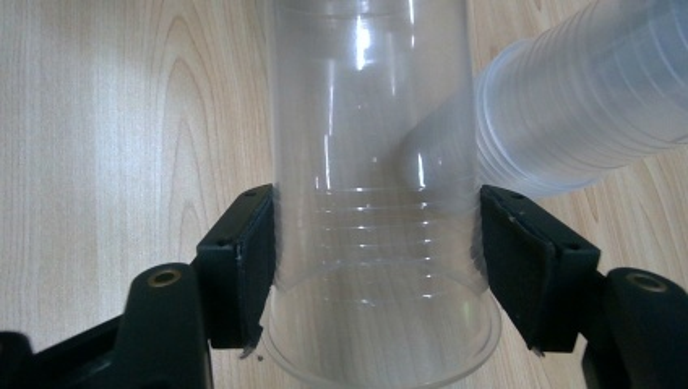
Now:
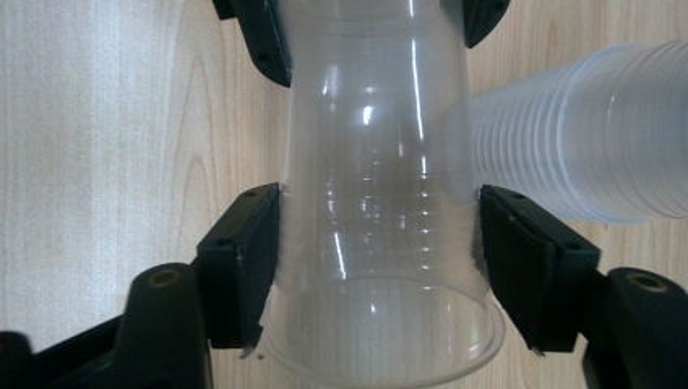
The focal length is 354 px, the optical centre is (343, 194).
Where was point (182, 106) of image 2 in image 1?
[172, 161]
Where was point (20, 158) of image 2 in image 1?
[35, 223]
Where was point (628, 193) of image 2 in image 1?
[556, 154]
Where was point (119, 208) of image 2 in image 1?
[121, 258]
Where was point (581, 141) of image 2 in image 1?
[506, 120]
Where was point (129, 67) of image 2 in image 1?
[125, 136]
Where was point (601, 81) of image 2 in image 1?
[510, 69]
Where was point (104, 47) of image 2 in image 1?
[105, 123]
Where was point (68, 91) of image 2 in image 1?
[76, 162]
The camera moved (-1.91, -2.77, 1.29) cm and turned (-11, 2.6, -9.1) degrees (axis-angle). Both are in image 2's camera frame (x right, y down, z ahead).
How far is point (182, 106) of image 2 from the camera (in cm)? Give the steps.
In image 1: (172, 161)
Lens distortion: small
With the camera's turn undone = (172, 161) rotated by (11, -2.6, 9.1) degrees = (157, 58)
Parallax in y = 58 - 106 = -48 px
Pixels from centre = 58 - 194 = -136 px
Depth = (focal length * move down - pixels from centre * move ahead) / parallax = (354 * (-2.77) - (-136) * 1.29) / (-48) = (-980.58 - (-175.44)) / (-48) = -805.14 / (-48) = 16.8 cm
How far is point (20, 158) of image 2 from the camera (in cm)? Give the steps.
In image 1: (35, 223)
Lens distortion: small
With the camera's turn undone = (35, 223) rotated by (11, -2.6, 9.1) degrees = (5, 101)
Parallax in y = 101 - 158 = -57 px
Pixels from centre = 101 - 194 = -93 px
Depth = (focal length * move down - pixels from centre * move ahead) / parallax = (354 * (-2.77) - (-93) * 1.29) / (-57) = (-980.58 - (-119.97)) / (-57) = -860.61 / (-57) = 15.1 cm
